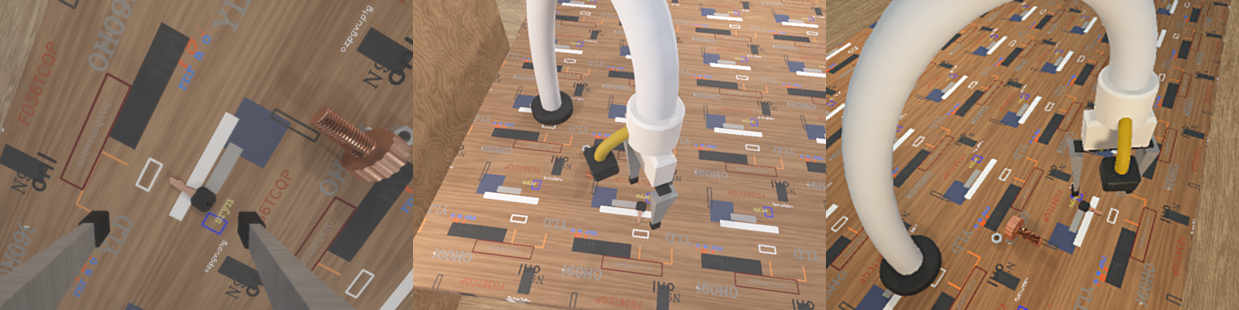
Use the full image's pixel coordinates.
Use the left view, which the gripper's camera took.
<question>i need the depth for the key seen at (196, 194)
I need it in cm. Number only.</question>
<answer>19.1</answer>
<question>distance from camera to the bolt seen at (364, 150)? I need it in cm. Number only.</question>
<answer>17.0</answer>
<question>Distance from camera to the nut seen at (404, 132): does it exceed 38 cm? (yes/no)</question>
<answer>no</answer>
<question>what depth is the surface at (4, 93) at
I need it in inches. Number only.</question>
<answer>35.8</answer>
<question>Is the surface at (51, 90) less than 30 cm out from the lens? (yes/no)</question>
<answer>yes</answer>
